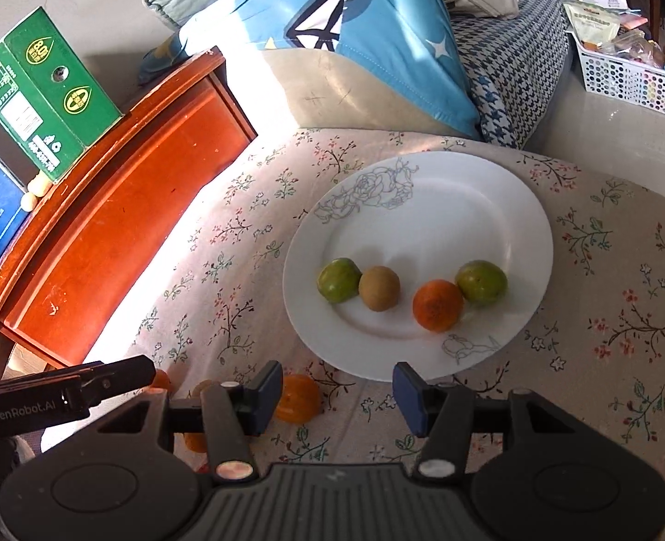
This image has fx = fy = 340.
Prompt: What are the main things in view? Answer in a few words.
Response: Plate, round fruits, floral cloth, green box, white basket, gripper

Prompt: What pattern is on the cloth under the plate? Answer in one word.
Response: Floral

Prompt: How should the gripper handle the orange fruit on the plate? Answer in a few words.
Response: Grip gently around its sides

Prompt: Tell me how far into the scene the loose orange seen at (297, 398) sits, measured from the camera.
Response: 20.1 cm

